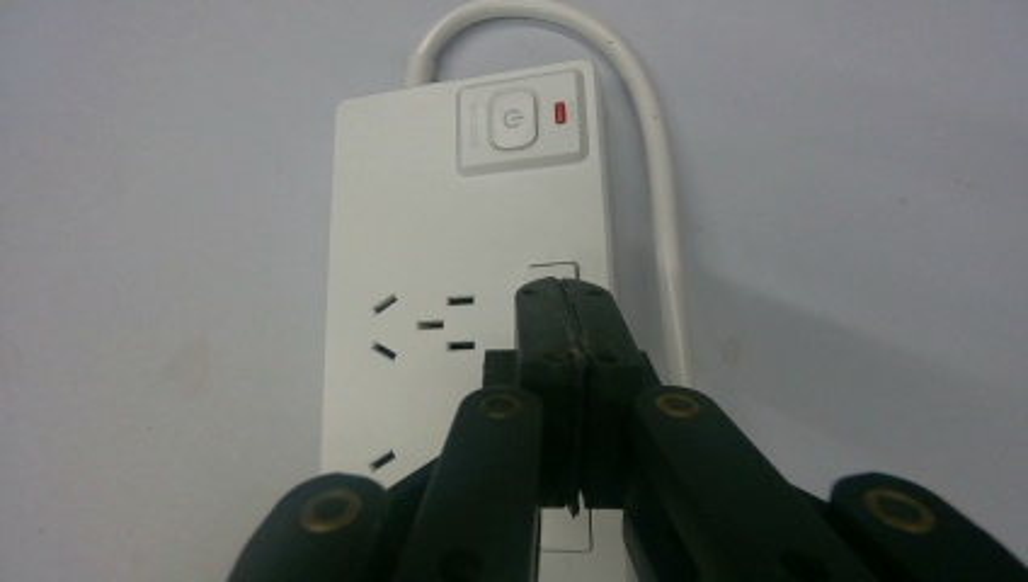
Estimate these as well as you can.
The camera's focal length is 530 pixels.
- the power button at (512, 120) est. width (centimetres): 1.3
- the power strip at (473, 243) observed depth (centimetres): 14.9
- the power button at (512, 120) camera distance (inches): 5.9
